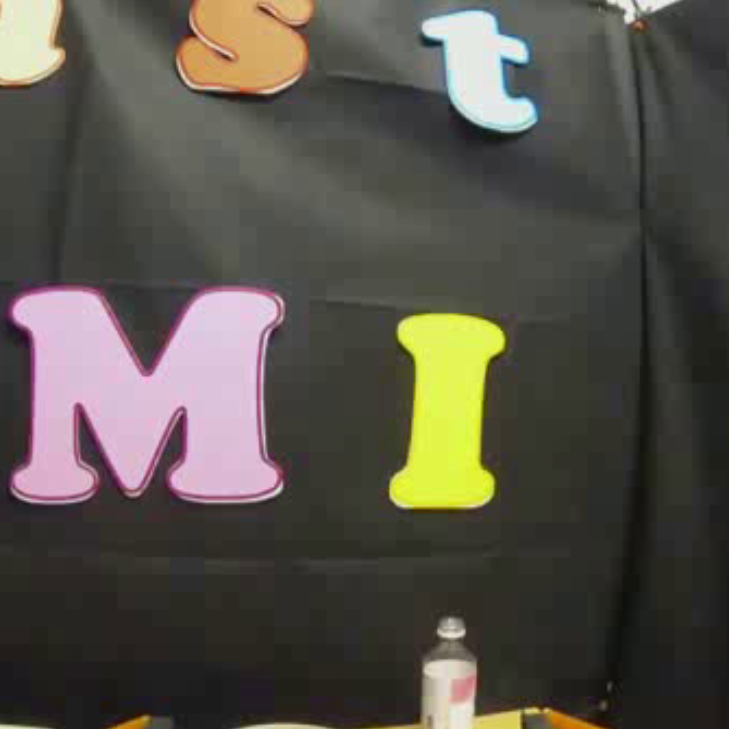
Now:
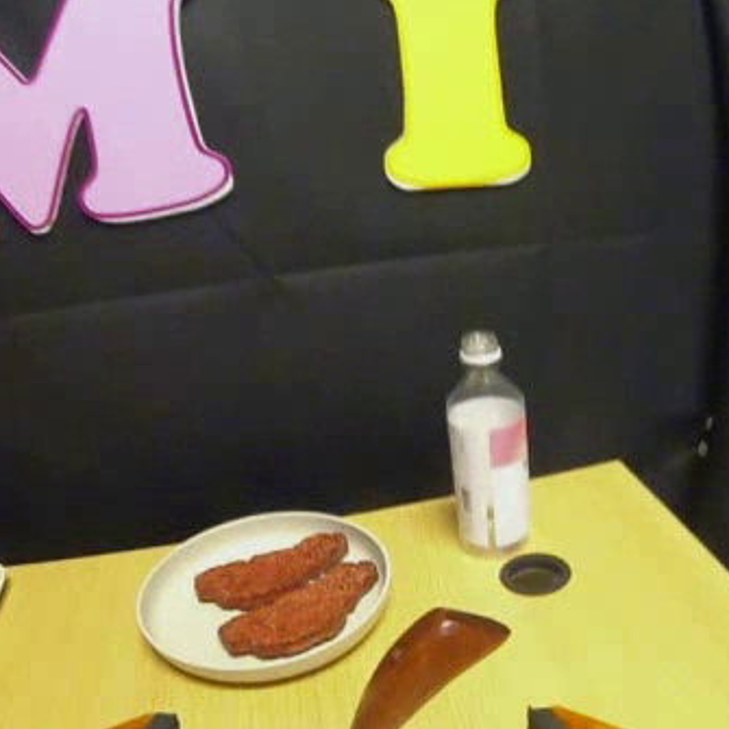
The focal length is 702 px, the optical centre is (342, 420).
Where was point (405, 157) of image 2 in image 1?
[405, 484]
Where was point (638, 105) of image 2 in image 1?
[580, 442]
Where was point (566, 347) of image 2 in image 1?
[505, 623]
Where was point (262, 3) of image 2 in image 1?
[324, 344]
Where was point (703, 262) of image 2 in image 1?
[615, 561]
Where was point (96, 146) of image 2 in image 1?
[188, 440]
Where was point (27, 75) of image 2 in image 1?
[145, 367]
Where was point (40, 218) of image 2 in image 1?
[134, 485]
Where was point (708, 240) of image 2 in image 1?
[620, 545]
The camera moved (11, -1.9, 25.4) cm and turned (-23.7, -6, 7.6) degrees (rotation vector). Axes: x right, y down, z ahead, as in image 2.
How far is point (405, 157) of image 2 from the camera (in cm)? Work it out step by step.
In image 1: (405, 484)
Lens distortion: too large to triangulate
Depth by eye ≈ 67.7 cm
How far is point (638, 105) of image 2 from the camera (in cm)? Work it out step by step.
In image 1: (580, 442)
Lens distortion: too large to triangulate
Depth by eye ≈ 70.1 cm
